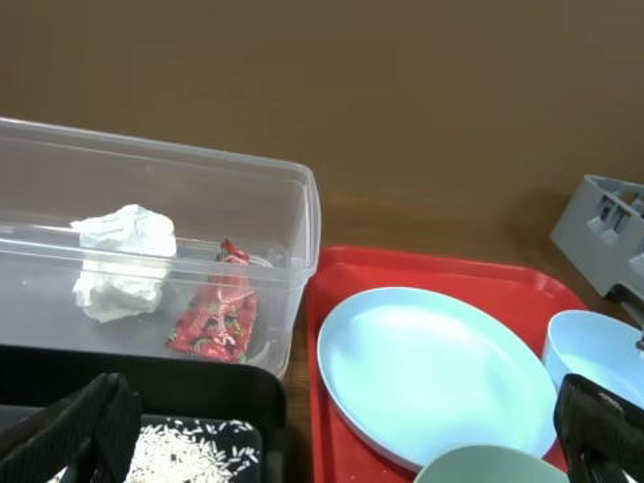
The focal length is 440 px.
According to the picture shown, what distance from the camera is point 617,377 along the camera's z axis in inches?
14.40

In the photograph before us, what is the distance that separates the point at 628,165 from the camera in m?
0.631

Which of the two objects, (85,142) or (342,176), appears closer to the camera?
(85,142)

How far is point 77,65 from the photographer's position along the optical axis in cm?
53.3

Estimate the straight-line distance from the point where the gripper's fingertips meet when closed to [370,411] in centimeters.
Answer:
22.6

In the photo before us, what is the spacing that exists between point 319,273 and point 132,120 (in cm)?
32.7

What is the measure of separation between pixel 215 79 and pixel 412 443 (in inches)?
18.37

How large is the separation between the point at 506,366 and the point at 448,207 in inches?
13.45

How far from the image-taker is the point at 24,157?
39.1cm

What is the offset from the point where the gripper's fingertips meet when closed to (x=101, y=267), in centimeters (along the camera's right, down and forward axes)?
(-14.4, -1.7, 18.8)

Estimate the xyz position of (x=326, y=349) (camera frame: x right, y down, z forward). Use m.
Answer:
(0.004, 0.083, 0.335)

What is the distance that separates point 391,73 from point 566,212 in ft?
1.043

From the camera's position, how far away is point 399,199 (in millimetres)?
644

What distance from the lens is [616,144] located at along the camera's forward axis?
0.614 m

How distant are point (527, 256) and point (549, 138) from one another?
0.181 metres

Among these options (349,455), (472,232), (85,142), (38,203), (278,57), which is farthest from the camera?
(472,232)

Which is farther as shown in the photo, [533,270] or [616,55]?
[616,55]

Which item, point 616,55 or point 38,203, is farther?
point 616,55

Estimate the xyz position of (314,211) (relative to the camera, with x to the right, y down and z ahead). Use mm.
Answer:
(-5, -23, 335)

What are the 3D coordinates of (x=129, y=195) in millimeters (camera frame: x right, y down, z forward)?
(-176, -43, 412)

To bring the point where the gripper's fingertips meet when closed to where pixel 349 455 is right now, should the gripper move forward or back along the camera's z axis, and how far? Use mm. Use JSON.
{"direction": "forward", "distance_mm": 179}

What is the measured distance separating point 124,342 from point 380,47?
0.437 metres

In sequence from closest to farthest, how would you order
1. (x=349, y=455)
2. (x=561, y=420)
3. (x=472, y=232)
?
1. (x=561, y=420)
2. (x=349, y=455)
3. (x=472, y=232)

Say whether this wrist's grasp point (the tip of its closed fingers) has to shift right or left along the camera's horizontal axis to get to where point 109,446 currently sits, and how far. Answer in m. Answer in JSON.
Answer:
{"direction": "left", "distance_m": 0.046}

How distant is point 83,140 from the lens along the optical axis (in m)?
0.387

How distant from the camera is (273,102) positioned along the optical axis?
0.565 metres

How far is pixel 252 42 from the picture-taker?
0.528m
